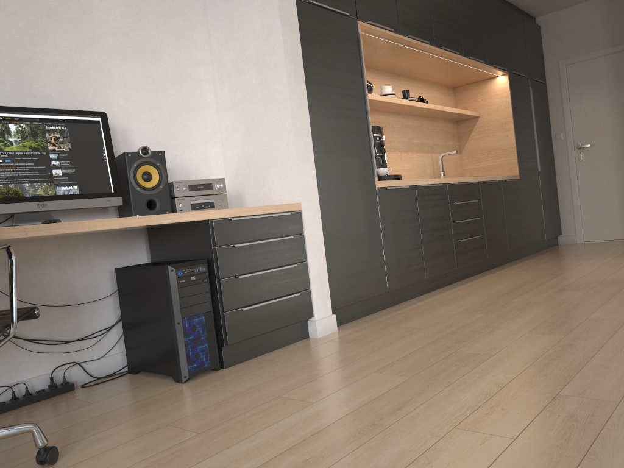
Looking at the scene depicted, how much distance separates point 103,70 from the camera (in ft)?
9.12

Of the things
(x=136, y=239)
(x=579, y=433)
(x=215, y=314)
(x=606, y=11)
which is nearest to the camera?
(x=579, y=433)

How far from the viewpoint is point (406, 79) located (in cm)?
509

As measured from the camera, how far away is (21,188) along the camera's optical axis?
2292mm

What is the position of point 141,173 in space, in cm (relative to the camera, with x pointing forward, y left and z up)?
(263, 83, 29)

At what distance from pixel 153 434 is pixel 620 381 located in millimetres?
1563

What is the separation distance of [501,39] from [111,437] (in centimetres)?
513

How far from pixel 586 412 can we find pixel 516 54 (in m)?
4.94

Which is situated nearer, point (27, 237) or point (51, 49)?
point (27, 237)

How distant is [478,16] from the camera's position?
196 inches

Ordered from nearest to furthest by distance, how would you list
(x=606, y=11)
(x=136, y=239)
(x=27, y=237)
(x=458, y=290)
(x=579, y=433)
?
(x=579, y=433), (x=27, y=237), (x=136, y=239), (x=458, y=290), (x=606, y=11)

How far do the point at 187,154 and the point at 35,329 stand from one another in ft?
4.12

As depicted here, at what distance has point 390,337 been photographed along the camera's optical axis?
9.11ft

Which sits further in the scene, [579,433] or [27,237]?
[27,237]

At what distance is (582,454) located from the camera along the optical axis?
1.34 m

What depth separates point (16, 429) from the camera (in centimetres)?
160

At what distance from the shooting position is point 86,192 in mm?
2478

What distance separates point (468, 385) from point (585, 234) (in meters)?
5.10

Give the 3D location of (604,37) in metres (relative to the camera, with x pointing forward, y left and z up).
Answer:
(5.95, -3.22, 2.16)

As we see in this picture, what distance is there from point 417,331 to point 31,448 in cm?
184

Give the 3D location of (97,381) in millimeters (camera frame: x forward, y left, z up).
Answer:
(2588, 1029, -708)

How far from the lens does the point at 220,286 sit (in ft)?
8.24

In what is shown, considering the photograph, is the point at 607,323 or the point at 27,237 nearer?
the point at 27,237
